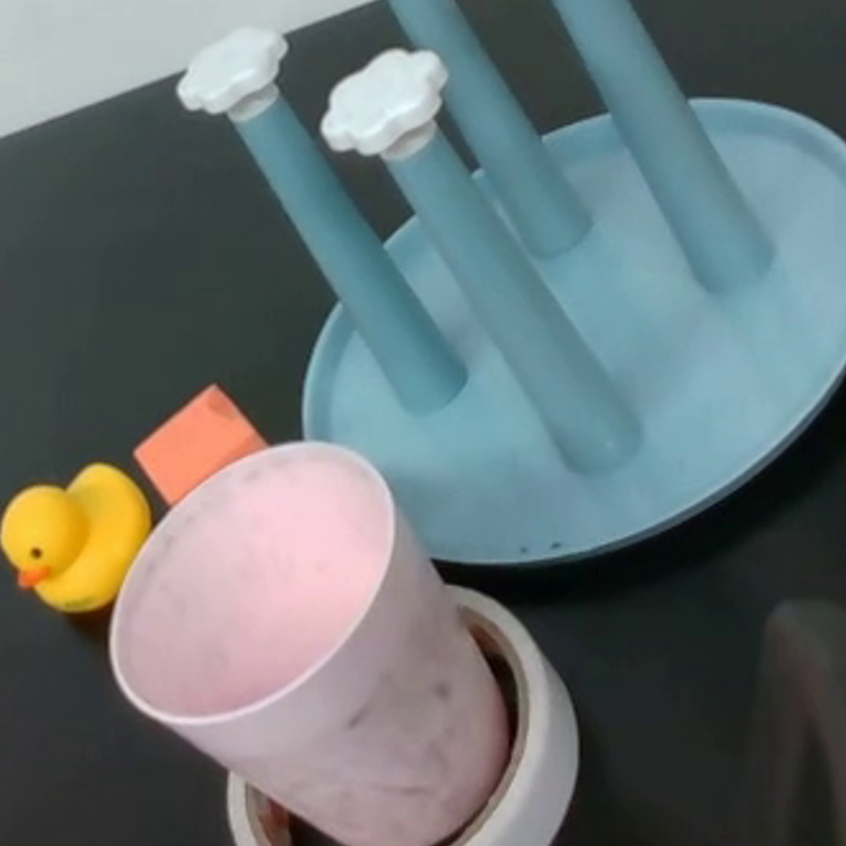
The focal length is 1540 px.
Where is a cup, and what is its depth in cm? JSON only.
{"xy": [290, 632], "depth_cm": 38.6}
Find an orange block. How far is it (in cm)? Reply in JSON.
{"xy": [203, 435], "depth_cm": 47.0}
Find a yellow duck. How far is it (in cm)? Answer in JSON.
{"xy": [72, 538], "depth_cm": 48.5}
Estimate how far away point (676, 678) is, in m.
0.379
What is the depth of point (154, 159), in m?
0.709
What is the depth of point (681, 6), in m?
0.578
